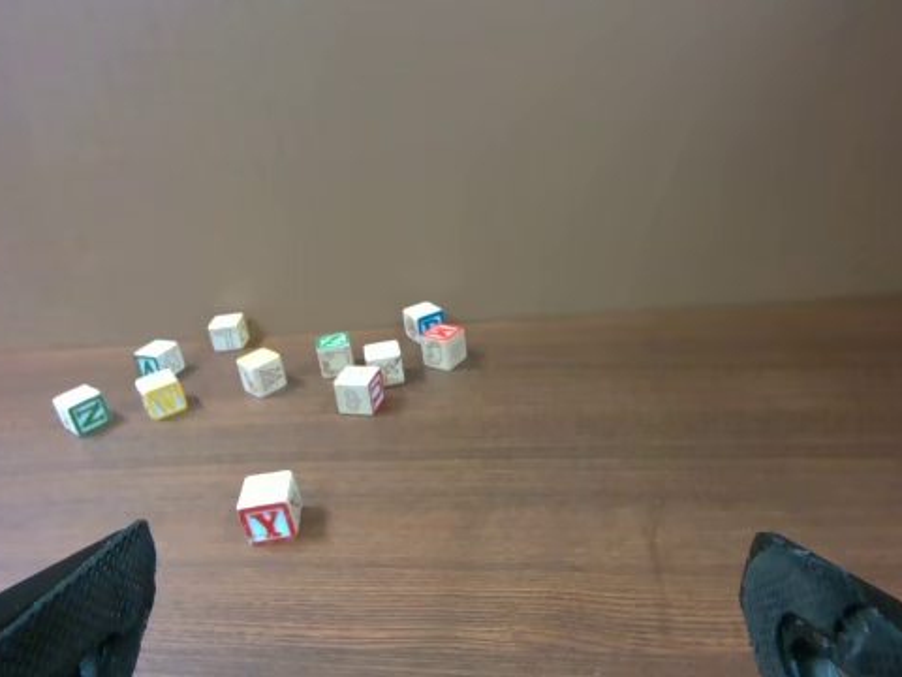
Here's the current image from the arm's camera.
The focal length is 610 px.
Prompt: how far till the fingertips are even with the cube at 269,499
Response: about 8.7 in

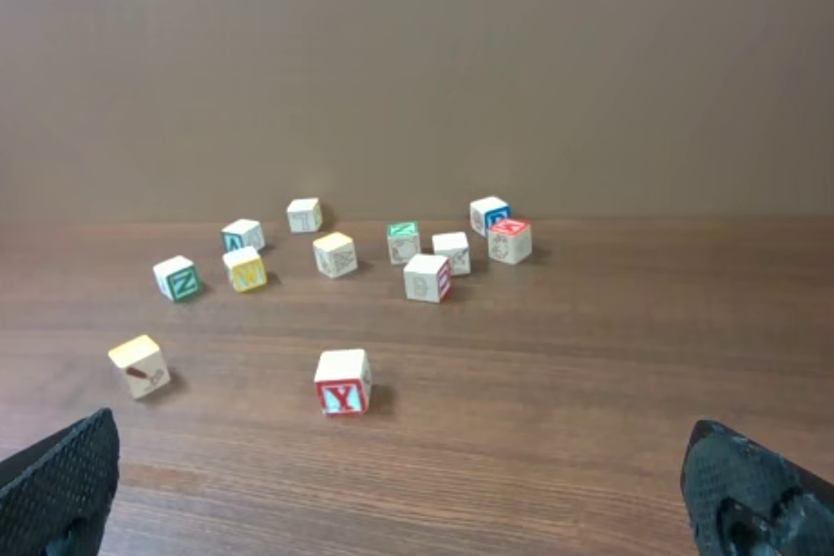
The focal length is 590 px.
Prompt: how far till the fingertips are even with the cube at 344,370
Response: about 9.3 in

